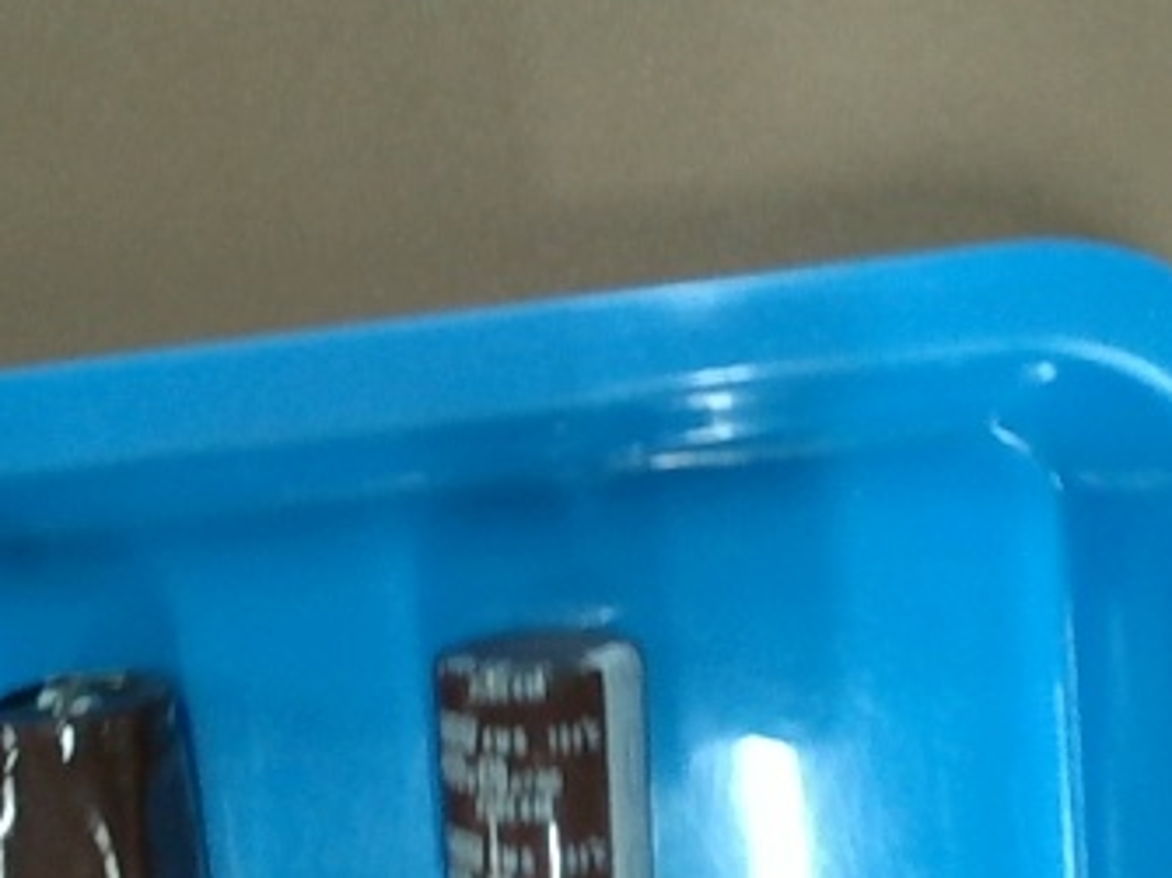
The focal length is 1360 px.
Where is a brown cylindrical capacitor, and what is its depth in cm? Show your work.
Pixel: (537, 816)
Edge pixels: (442, 822), (648, 811)
Apparent size = sqrt((648 - 442)^2 + (822 - 811)^2) = 206 px
True size ≈ 2.8 cm
Distance from the camera = focal length * true size / apparent size = 1360 * 2.8 / 206 = 18.5 cm
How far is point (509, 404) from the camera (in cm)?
17.2
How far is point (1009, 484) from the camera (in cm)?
19.6
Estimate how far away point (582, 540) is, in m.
0.20
